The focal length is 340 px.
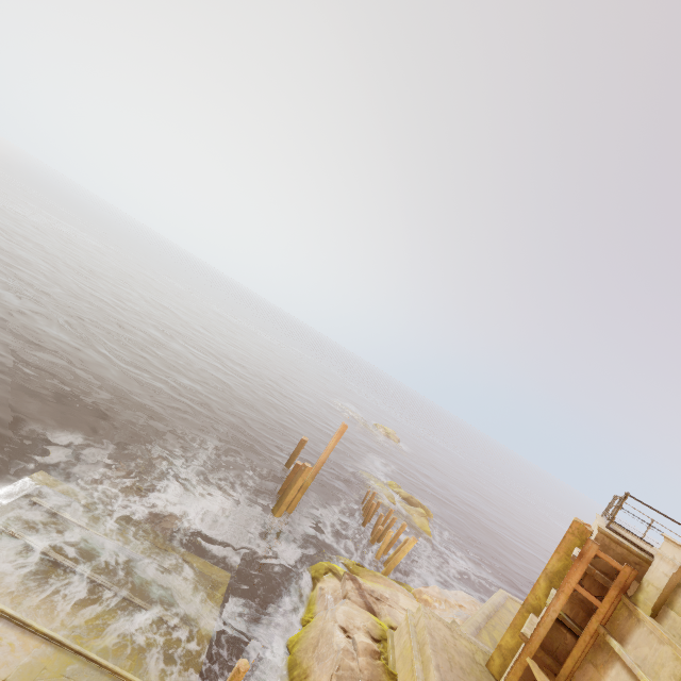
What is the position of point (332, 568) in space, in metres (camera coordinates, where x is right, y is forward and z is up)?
(-0.32, 13.60, -9.12)

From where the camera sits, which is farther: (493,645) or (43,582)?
(493,645)

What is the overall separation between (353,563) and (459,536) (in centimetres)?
2013

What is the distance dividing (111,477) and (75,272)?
124 ft

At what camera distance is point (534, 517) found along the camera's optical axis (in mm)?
67188

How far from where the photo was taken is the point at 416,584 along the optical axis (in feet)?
63.1

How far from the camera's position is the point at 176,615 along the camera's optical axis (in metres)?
9.14

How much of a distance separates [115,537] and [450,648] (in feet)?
33.5

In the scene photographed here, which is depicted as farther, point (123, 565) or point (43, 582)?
point (123, 565)

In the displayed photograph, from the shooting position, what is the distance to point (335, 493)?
2444 centimetres

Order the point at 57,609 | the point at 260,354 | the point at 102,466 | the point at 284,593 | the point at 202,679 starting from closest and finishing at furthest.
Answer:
the point at 57,609 → the point at 202,679 → the point at 284,593 → the point at 102,466 → the point at 260,354

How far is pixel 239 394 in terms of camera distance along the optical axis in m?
33.0

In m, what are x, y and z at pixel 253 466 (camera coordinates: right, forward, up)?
(-5.39, 21.16, -7.83)

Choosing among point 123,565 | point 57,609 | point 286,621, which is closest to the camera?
point 57,609

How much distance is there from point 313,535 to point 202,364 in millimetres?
22891

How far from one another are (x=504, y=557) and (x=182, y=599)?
33.9 m

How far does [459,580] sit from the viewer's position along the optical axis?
74.6ft

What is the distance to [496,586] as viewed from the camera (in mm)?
25281

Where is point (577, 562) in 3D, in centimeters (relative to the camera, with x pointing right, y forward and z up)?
(545, 783, -510)

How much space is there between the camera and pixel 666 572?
6777 millimetres

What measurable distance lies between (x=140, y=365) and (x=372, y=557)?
20.9 metres

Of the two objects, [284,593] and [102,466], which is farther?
[102,466]

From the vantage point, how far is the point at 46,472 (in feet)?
36.3
